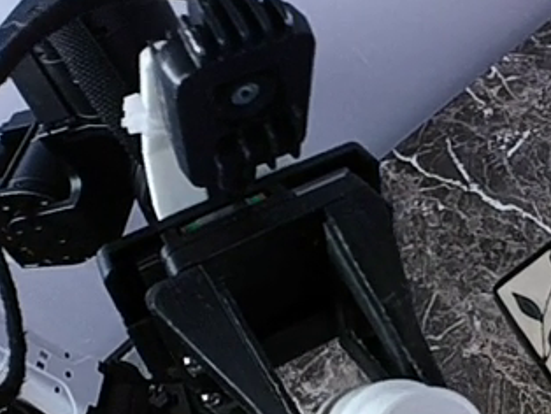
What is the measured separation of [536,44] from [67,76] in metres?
0.62

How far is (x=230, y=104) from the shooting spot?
0.458 feet

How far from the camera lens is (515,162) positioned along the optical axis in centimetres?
58.2

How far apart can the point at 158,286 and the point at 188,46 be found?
2.98 inches

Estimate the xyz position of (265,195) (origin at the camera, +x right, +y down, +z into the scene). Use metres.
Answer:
(-0.003, -0.004, 0.198)

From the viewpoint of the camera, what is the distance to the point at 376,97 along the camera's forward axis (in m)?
0.73

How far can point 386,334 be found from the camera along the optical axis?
0.542ft

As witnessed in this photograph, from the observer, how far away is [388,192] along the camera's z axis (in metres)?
0.67

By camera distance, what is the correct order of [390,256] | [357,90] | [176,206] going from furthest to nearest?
[357,90] > [176,206] > [390,256]

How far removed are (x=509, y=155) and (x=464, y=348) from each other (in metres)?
0.22

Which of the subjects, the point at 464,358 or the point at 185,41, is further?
the point at 464,358

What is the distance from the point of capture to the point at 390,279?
17.3 centimetres

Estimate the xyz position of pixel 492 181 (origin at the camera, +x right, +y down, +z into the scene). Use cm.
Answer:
(22.1, -2.7, 58.7)

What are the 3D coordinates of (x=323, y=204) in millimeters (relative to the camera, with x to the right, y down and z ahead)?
(15, -1, 187)

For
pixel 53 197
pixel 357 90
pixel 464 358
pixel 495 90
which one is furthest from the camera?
pixel 357 90

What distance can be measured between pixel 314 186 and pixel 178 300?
5.9 cm

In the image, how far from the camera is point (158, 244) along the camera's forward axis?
194 mm

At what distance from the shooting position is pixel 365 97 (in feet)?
2.38

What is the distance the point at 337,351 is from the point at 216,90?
483mm

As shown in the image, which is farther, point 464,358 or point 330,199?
point 464,358

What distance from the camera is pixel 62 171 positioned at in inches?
10.57

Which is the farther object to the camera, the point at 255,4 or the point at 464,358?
the point at 464,358

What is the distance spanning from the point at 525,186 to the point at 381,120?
23.8 centimetres
